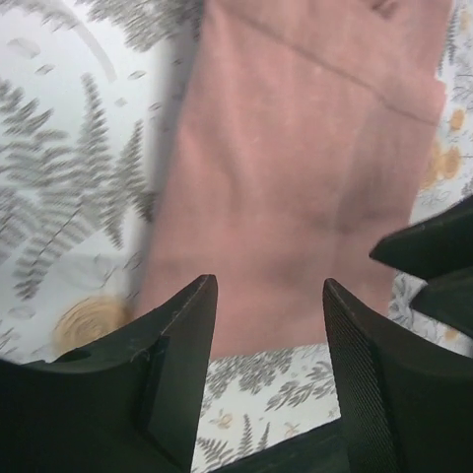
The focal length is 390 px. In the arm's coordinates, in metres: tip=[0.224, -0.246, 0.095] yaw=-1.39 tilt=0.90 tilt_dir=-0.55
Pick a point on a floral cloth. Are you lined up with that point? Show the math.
Floral cloth: pixel (75, 84)
Spot straight below the gripper: (185, 250)
Error right in the picture ≈ -0.042 m
Error up in the picture ≈ 0.078 m
Picture right, in the arm's axes = (cos(yaw), sin(yaw)) = (cos(-1.39), sin(-1.39)) = (0.180, -0.984)
Picture up, in the arm's axes = (-sin(yaw), cos(yaw)) = (0.984, 0.180)
Move = error right * picture right + error up * picture up = -0.042 * (0.180, -0.984) + 0.078 * (0.984, 0.180) = (0.069, 0.055) m
New position = tip + move = (0.224, -0.246) + (0.069, 0.055) = (0.293, -0.191) m
Distance to move = sqrt(0.069^2 + 0.055^2) = 0.088 m
Lined up (within 0.02 m)? 0.088 >= 0.02, so no
